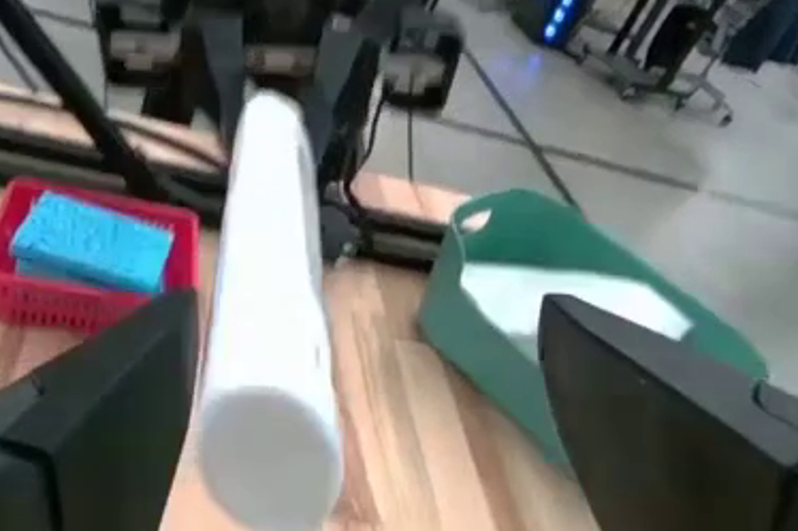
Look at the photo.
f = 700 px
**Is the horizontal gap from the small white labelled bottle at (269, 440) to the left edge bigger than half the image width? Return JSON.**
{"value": "no"}

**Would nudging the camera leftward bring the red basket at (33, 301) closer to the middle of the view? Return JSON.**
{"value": "yes"}

